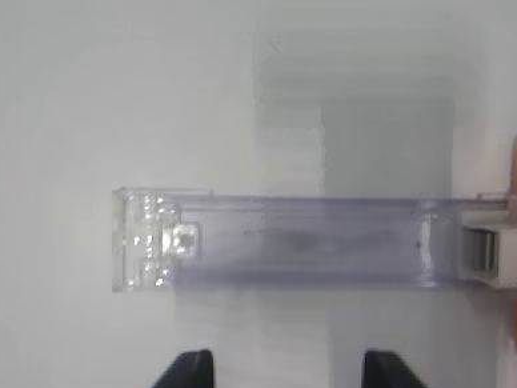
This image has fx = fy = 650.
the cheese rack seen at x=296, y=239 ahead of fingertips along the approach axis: 136 millimetres
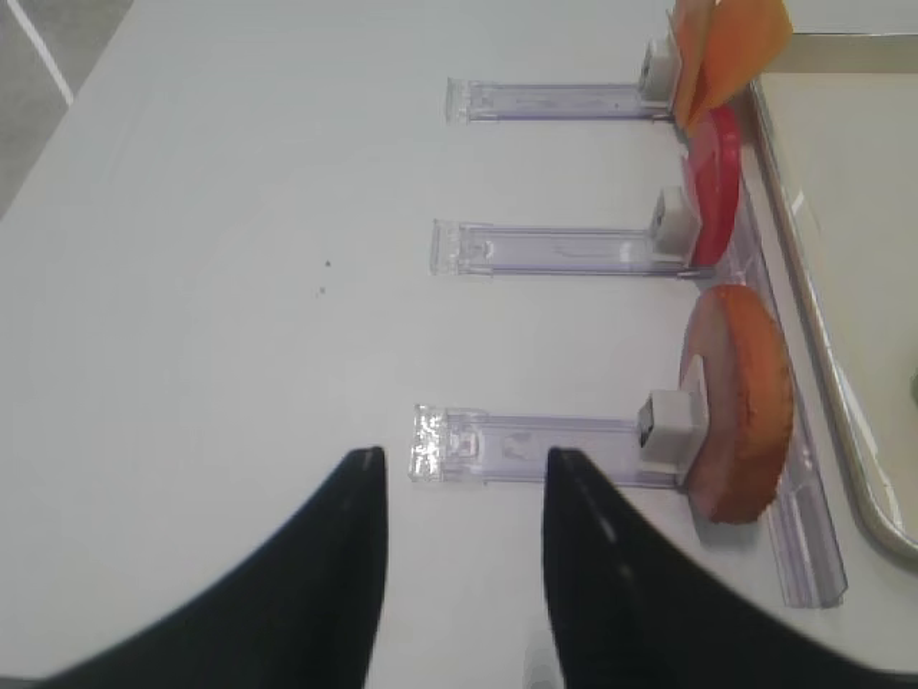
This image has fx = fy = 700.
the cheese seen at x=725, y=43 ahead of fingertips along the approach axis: 352 millimetres
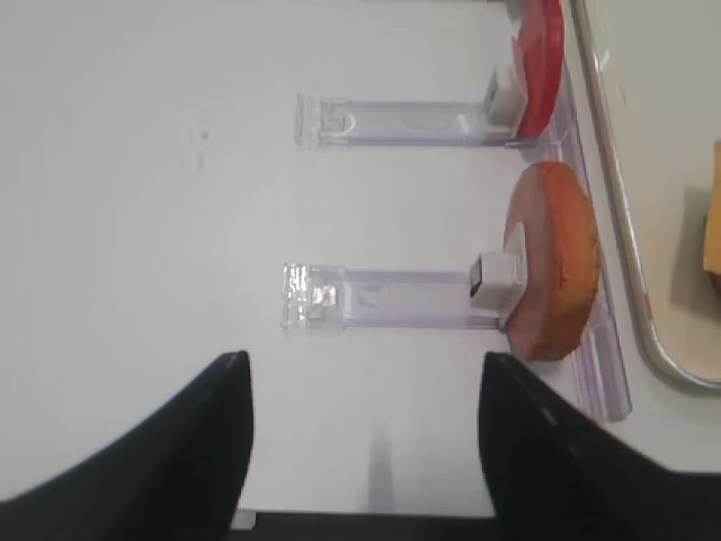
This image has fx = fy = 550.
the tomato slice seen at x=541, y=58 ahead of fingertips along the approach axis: 227 millimetres
